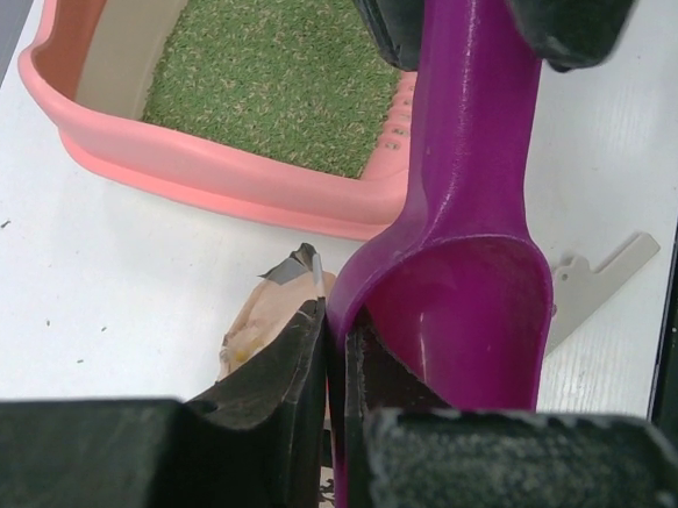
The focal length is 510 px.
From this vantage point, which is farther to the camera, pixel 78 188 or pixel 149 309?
pixel 78 188

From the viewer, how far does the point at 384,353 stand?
100 millimetres

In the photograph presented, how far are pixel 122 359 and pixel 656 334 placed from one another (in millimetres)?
464

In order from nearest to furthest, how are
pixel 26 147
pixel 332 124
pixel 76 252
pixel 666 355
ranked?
pixel 666 355 → pixel 332 124 → pixel 76 252 → pixel 26 147

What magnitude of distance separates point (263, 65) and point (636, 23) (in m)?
0.34

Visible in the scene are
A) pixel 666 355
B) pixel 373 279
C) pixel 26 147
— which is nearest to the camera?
pixel 373 279

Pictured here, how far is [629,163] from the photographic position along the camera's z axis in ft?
1.36

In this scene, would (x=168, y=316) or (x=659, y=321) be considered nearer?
(x=659, y=321)

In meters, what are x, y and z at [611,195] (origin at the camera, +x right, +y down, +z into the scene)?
(0.228, -0.049, 0.413)

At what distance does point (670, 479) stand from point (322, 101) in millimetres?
475

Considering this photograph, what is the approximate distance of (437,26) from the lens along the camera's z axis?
0.336 ft

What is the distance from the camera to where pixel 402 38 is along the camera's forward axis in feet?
0.39

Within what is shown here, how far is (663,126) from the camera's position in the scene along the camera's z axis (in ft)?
1.36

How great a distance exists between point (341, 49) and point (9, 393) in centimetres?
46.3

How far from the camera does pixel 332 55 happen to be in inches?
19.08

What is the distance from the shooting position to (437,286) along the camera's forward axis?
12.8cm

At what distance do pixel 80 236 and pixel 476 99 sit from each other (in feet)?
1.65

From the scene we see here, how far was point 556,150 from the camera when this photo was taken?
43.0 centimetres

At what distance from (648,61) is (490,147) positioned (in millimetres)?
428

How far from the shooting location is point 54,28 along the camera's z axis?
15.24 inches

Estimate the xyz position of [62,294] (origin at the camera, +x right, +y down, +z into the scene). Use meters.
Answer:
(-0.273, 0.040, 0.506)

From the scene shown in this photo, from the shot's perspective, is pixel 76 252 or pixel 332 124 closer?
pixel 332 124

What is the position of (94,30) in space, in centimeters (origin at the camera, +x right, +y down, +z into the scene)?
(-21.8, -20.0, 45.5)
